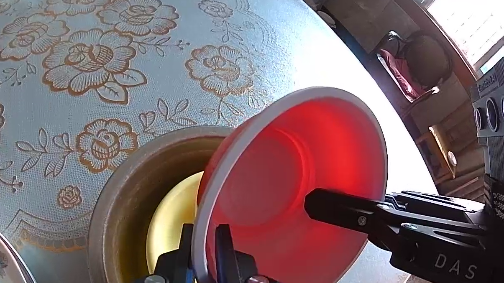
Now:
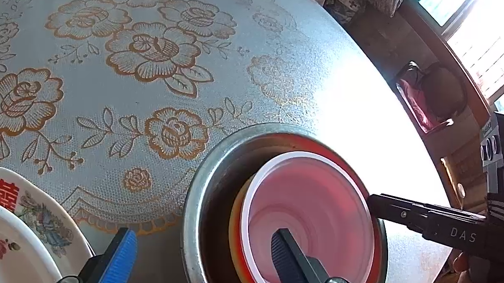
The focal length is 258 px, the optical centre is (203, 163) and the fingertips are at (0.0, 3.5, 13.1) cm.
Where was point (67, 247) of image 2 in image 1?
[5, 269]
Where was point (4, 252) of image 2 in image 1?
out of view
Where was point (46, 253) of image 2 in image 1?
out of view
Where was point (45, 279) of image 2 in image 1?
out of view
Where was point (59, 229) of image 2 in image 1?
out of view
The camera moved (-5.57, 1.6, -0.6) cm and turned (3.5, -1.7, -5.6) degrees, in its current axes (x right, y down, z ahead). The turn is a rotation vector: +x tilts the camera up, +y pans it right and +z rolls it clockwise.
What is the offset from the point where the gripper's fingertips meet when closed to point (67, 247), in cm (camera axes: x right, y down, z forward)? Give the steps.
Match in image 1: (5, 269)
Lens distortion: too large to triangulate
Depth by eye ≈ 12.8 cm
Right of the camera ≈ -7.9 cm
Down from the camera ≈ 4.8 cm
From the fingertips = (right, down, depth) - fingertips = (-7.9, 4.8, 12.8) - (0.0, 3.5, 13.1) = (-7.9, 1.3, -0.3) cm
Is that point where the fingertips would close? no
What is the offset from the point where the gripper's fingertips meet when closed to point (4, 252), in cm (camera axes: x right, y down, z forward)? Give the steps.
Match in image 1: out of view, so can't triangulate
Depth by eye ≈ 12.6 cm
Right of the camera ≈ -13.3 cm
Down from the camera ≈ 5.9 cm
From the fingertips = (right, down, depth) - fingertips = (-13.3, 5.9, 12.6) - (0.0, 3.5, 13.1) = (-13.3, 2.4, -0.5) cm
Is that point where the fingertips would close? no
